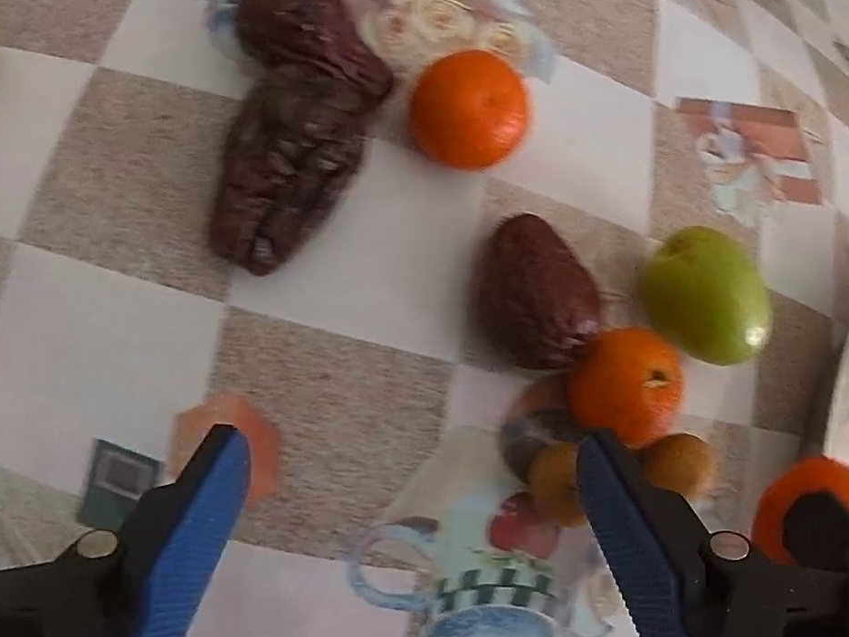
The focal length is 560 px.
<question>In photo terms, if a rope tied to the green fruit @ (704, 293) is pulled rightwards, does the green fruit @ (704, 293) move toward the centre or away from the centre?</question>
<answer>away from the centre</answer>
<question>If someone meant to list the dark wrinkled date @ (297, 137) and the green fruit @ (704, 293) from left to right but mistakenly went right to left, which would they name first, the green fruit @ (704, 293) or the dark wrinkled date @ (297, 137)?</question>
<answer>the green fruit</answer>
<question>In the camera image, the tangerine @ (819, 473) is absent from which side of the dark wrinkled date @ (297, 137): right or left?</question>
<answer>left</answer>
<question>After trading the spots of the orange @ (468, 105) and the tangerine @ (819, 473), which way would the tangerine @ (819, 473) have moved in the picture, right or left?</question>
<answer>left</answer>
